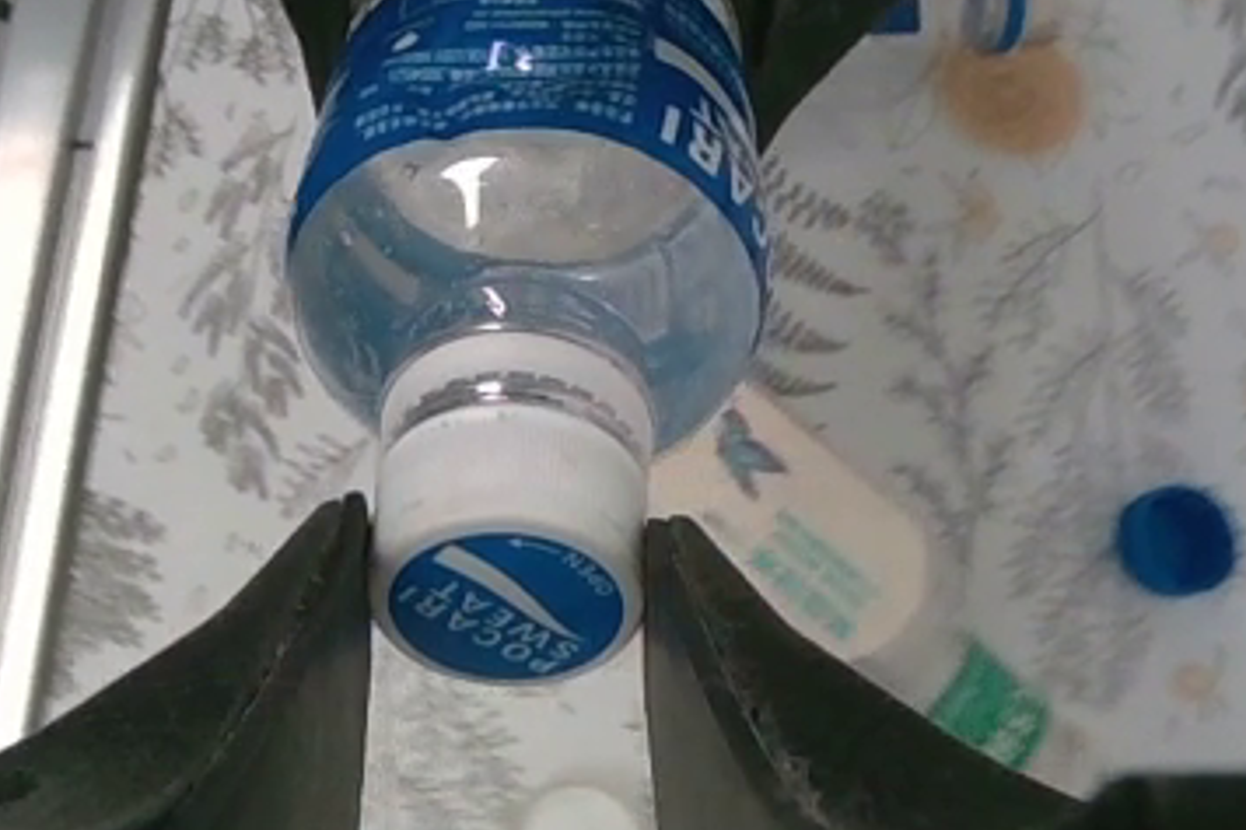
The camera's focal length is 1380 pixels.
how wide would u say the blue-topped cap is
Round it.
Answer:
I'd estimate 3 cm.
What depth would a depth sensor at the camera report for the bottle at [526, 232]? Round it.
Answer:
Roughly 16 cm from the viewpoint.
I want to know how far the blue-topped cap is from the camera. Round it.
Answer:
About 38 cm from the camera.
